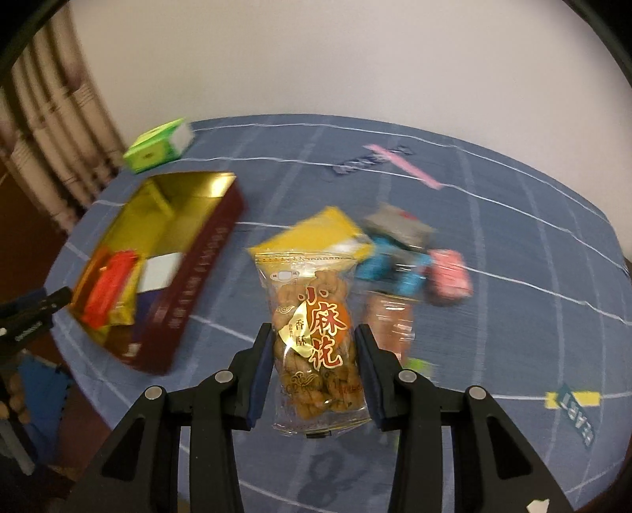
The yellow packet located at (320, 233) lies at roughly 9.3 inches from the camera.
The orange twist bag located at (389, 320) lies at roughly 7.2 inches from the camera.
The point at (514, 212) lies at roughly 9.9 inches from the camera.
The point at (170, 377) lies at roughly 7.4 inches from the camera.
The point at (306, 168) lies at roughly 12.6 inches from the camera.
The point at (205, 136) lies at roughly 16.9 inches from the camera.
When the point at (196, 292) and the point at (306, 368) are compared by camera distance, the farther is the point at (196, 292).
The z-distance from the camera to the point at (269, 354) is 3.8 inches.
